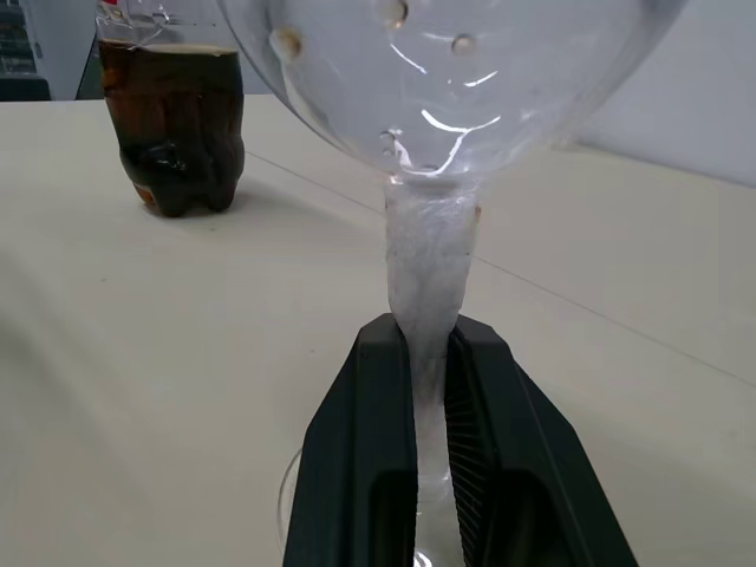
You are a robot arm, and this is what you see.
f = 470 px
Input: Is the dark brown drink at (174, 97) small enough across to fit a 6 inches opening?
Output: Yes
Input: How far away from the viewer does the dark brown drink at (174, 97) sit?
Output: 9.4 inches
